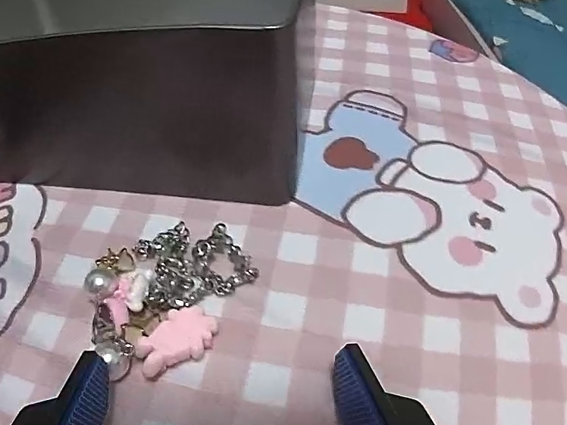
The estimated width of the pink charm at pixel (184,333) is 0.6 inches.
End to end, the pink charm at pixel (184,333) spans about 1.0 inches.
